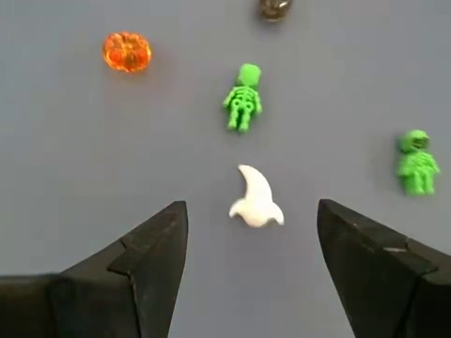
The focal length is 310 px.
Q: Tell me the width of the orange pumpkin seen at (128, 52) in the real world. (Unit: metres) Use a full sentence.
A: To fit around the orange pumpkin seen at (128, 52), the fingers should spread 0.023 metres.
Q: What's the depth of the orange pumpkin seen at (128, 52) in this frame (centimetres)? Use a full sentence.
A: Measured from the camera, the orange pumpkin seen at (128, 52) is 14.9 centimetres away.
